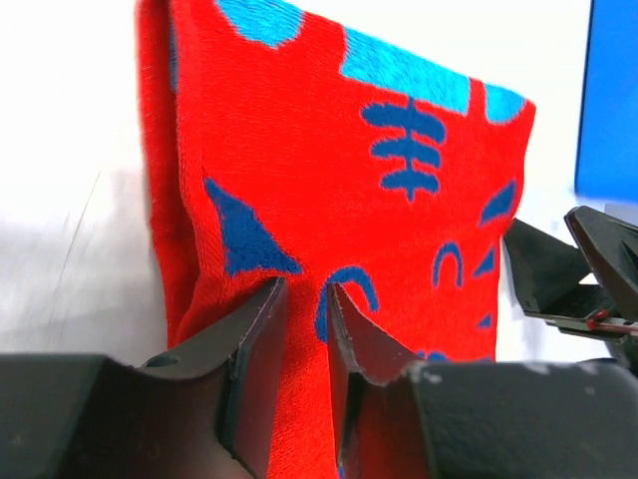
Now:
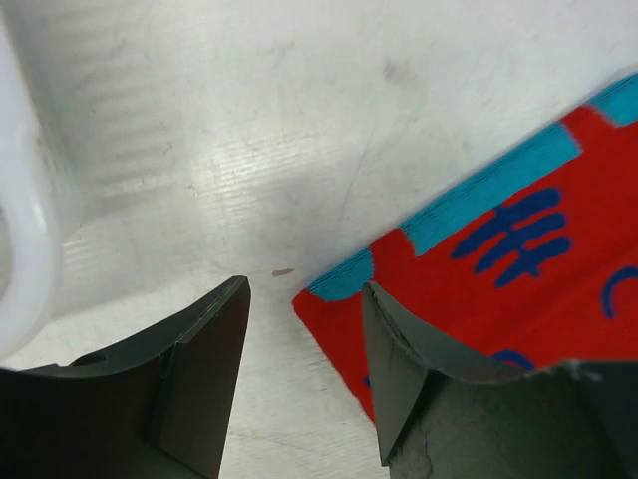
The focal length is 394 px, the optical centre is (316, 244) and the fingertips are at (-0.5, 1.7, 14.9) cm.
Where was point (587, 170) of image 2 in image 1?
[466, 132]
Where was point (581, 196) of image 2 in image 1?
[456, 151]
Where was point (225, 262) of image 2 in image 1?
out of view
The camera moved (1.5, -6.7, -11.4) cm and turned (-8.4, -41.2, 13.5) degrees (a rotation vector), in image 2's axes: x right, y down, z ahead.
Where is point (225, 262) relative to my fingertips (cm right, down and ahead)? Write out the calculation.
In image 1: out of view, so can't triangulate
Depth by eye ≈ 22.3 cm
Right of the camera = (x − centre x) × depth / focal length = (225 − 316) × 22.3 / 394 = -5.2 cm
Down from the camera = (y − centre y) × depth / focal length = (262 − 244) × 22.3 / 394 = 1.0 cm
Offset = (right, down, depth) − fingertips = (-5.2, 1.0, 22.3) − (-0.5, 1.7, 14.9) = (-4.7, -0.7, 7.4) cm
If I closed now, would that point be between the fingertips? no
